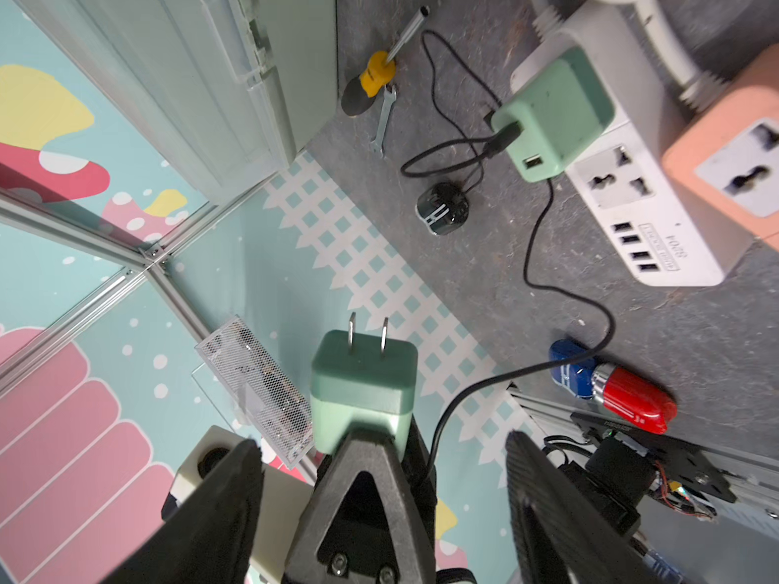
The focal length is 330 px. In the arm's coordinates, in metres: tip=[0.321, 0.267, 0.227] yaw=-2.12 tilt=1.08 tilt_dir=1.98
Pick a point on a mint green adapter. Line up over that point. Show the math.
Mint green adapter: pixel (561, 107)
Going straight down, the gripper lands at: (729, 93)
Gap right in the image ≈ -0.046 m
Gap up in the image ≈ -0.021 m
Image right, in the arm's axes = (cos(yaw), sin(yaw)) = (cos(-2.12), sin(-2.12)) = (-0.522, -0.853)
Image up, in the arm's axes = (-sin(yaw), cos(yaw)) = (0.853, -0.522)
Move = gap right × image right + gap up × image up = -0.046 × (-0.522, -0.853) + (-0.021) × (0.853, -0.522) = (0.006, 0.050) m
New position = tip + move = (0.321, 0.267) + (0.006, 0.050) = (0.327, 0.317) m
Length of the move = √(0.006² + 0.050²) = 0.050 m
Already lined up (within 0.02 m)? 0.050 ≥ 0.02, so no
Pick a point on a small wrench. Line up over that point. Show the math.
Small wrench: pixel (376, 143)
Going straight down, the gripper lands at: (729, 93)
Gap right in the image ≈ -0.242 m
Gap up in the image ≈ -0.278 m
Image right, in the arm's axes = (cos(yaw), sin(yaw)) = (cos(-2.12), sin(-2.12)) = (-0.522, -0.853)
Image up, in the arm's axes = (-sin(yaw), cos(yaw)) = (0.853, -0.522)
Move = gap right × image right + gap up × image up = -0.242 × (-0.522, -0.853) + (-0.278) × (0.853, -0.522) = (-0.111, 0.352) m
New position = tip + move = (0.321, 0.267) + (-0.111, 0.352) = (0.210, 0.619) m
Length of the move = √((-0.111)² + 0.352²) = 0.369 m
Already lined up (within 0.02 m)? 0.369 ≥ 0.02, so no
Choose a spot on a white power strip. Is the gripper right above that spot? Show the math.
White power strip: pixel (680, 244)
Going straight down, the gripper lands at: (729, 93)
Gap right in the image ≈ 0.044 m (as if seen from straight overhead; perspective puts the point's pixel left of the landing spot)
Gap up in the image ≈ -0.068 m
Image right, in the arm's axes = (cos(yaw), sin(yaw)) = (cos(-2.12), sin(-2.12)) = (-0.522, -0.853)
Image up, in the arm's axes = (-sin(yaw), cos(yaw)) = (0.853, -0.522)
Move = gap right × image right + gap up × image up = 0.044 × (-0.522, -0.853) + (-0.068) × (0.853, -0.522) = (-0.081, -0.002) m
New position = tip + move = (0.321, 0.267) + (-0.081, -0.002) = (0.240, 0.265) m
Length of the move = √((-0.081)² + (-0.002)²) = 0.081 m
Lined up (within 0.02 m)? 0.081 ≥ 0.02, so no
